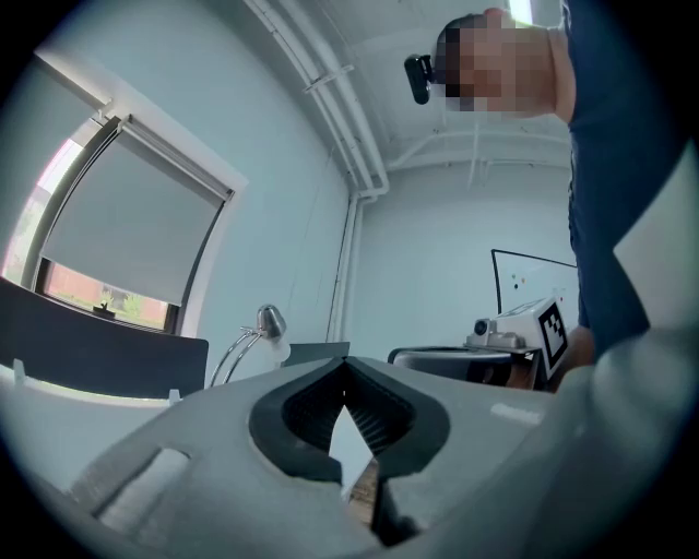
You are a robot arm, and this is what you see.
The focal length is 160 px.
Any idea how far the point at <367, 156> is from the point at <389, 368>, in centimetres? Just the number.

219.8

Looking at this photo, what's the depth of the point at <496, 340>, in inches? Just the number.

4.9

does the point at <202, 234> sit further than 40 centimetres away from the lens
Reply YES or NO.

YES

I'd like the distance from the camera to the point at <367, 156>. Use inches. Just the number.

66.7

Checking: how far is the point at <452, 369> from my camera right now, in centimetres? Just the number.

9.9

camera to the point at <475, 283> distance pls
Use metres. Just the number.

1.364

